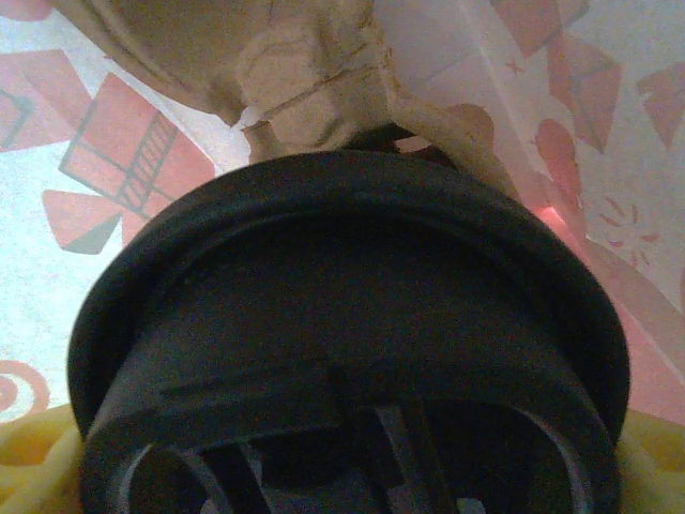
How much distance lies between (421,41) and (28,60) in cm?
15.0

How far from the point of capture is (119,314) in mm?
68

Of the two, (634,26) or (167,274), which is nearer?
(167,274)

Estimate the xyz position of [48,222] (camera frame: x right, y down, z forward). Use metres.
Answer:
(-0.140, -0.017, 0.200)

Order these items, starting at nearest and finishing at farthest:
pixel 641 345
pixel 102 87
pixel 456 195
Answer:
pixel 456 195 < pixel 102 87 < pixel 641 345

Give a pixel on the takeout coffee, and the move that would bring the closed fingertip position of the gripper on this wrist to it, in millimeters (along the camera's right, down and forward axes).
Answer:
[343,310], offset (-1, -27, -39)

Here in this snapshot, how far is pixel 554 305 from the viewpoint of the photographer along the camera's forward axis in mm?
71

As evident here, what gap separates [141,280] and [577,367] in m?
0.08

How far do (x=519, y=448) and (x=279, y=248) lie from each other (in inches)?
1.96

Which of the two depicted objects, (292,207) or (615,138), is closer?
(292,207)

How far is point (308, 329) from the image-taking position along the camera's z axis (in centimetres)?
5.3

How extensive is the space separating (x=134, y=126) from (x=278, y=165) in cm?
13.5

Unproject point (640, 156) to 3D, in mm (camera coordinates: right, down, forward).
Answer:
(116, -39, 161)

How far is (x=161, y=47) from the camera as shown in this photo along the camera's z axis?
14.4 cm

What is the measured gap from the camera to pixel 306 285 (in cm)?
5.8

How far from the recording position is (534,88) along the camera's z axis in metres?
0.15

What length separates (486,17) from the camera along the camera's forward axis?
0.14 m

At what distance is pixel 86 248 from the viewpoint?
0.21 meters

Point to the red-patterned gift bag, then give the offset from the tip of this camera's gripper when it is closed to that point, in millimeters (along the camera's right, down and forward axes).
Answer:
[86, 160], offset (-113, -76, 89)
